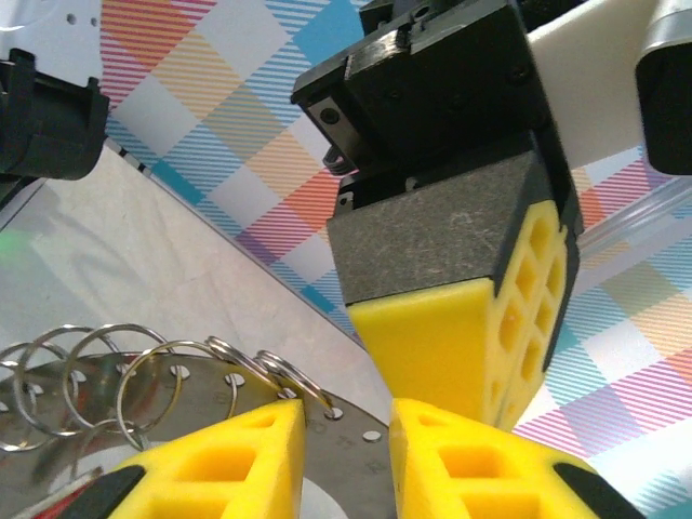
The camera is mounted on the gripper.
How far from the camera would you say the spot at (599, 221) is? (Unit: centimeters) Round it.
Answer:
About 79cm.
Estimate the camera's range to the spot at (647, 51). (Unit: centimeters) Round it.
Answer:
About 9cm.
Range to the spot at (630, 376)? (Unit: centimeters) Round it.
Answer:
About 68cm.
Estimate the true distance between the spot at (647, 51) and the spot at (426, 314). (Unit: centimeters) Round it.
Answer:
About 8cm.
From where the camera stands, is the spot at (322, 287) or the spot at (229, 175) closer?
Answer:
The spot at (229, 175).
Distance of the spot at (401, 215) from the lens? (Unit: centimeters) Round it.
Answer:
About 11cm.
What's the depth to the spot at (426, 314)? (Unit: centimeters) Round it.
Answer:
About 9cm.
